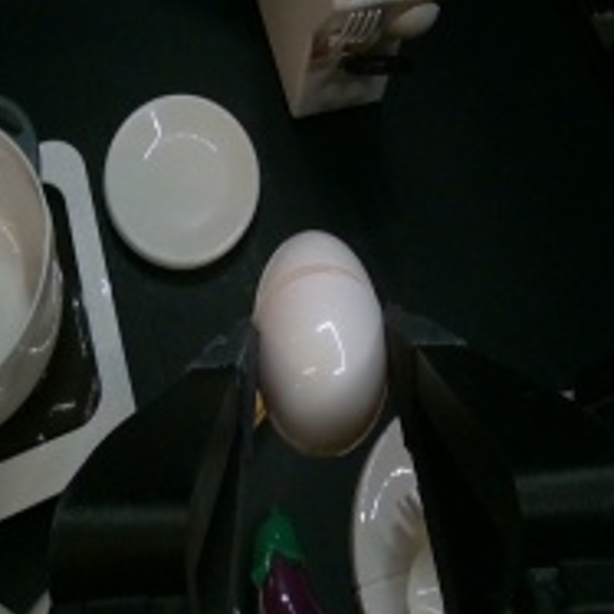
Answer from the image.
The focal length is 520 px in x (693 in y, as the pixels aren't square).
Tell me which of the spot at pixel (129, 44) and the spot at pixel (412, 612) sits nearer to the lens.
The spot at pixel (412, 612)
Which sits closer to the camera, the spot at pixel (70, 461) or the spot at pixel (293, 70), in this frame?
The spot at pixel (70, 461)
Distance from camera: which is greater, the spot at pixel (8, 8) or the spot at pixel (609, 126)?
The spot at pixel (609, 126)
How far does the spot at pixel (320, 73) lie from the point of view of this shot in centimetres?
About 33 cm
